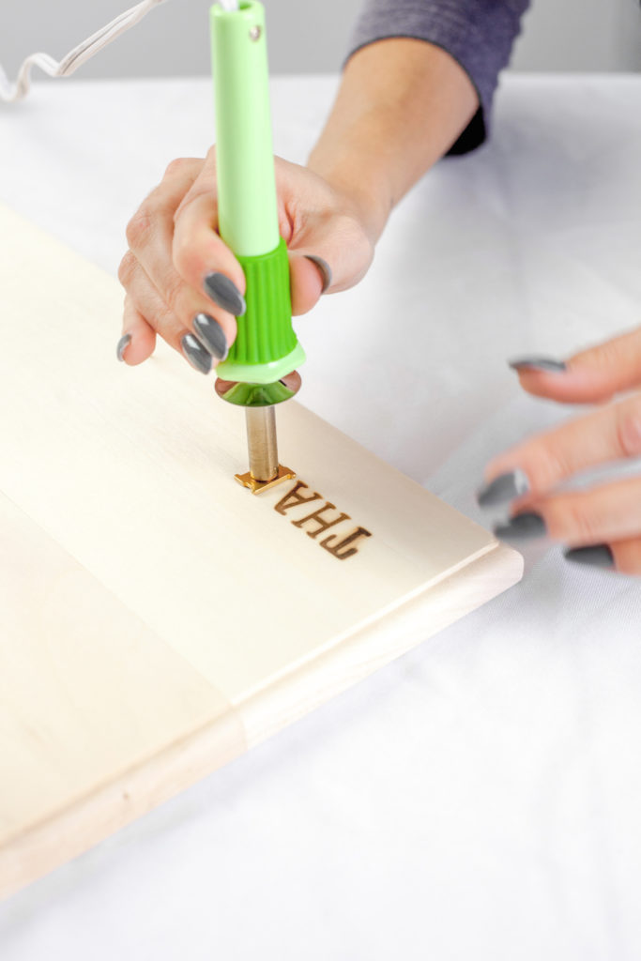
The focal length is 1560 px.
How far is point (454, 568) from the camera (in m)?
0.495
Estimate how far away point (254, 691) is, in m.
0.462
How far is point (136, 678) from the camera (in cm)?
46.3
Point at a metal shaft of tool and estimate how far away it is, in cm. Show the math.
Pixel: (262, 443)
Opposite edges: (259, 407), (265, 480)
Size in the image = √((265 − 259)² + (480 − 407)²) = 73 px
Physical size ≈ 2.4 cm
Depth = focal length × physical size ÷ size in the image = 1560 × 2.4 ÷ 73 = 51.3 cm
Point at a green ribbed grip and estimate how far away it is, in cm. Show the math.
Pixel: (265, 324)
Opposite edges: (256, 382), (282, 237)
Size in the image = √((282 − 256)² + (382 − 237)²) = 147 px
Physical size ≈ 4.5 cm
Depth = focal length × physical size ÷ size in the image = 1560 × 4.5 ÷ 147 = 47.8 cm
